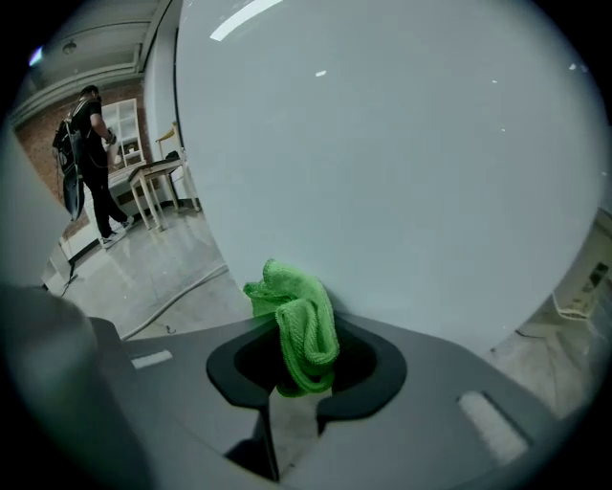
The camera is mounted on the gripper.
> How far back from the lens is the cloth @ (296, 320)? [cm] A rough figure will do. Number only.
8
> Estimate how far from the lens the spot at pixel (308, 325) is. [cm] A rough figure will do. Number only.
9
> Which is at less depth: the spot at pixel (192, 291) or the spot at pixel (287, 265)?
spot at pixel (287, 265)
> Tell me how far into the scene the spot at pixel (320, 370) sits, measured from the camera. [cm] A rough figure will do. Number only.
8
> i need the depth for the spot at pixel (195, 168)
[cm] A rough figure will do. Number only.
11
> How far apart, point to point, are the spot at pixel (186, 236) and the cloth @ (296, 320)? [cm] A rough figure will do. Number only.
72
> Depth to the spot at pixel (186, 236), please. [cm] A rough figure will do. Number only.
55
